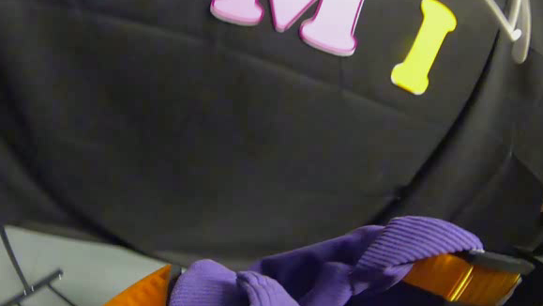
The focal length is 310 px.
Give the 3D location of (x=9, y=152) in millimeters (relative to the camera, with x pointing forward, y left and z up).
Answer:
(655, 778, -19)

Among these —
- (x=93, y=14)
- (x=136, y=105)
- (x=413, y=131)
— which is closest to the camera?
(x=93, y=14)

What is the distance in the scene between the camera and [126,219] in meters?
0.89

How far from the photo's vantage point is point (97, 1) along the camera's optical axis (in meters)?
0.48

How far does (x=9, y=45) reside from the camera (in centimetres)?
46.6

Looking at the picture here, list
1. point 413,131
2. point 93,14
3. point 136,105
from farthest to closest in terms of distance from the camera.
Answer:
point 413,131, point 136,105, point 93,14

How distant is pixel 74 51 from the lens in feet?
1.73

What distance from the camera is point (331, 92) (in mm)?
719

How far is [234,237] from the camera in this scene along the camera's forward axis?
3.280ft

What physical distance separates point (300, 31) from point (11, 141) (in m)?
0.87

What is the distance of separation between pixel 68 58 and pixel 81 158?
12.92 inches

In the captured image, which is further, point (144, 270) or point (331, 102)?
point (144, 270)

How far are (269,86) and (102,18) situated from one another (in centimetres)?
42.0

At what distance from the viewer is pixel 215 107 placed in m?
0.69

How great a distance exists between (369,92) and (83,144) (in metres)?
0.77

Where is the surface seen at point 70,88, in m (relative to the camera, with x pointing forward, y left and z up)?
(0.581, 0.470, 0.171)

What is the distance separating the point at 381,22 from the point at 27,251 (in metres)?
1.39

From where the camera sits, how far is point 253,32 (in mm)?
608

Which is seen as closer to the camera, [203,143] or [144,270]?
[203,143]

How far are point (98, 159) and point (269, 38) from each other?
1.888 feet

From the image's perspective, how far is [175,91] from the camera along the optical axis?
0.65m

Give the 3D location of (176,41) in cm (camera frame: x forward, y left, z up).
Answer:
(57.9, 19.4, 27.2)
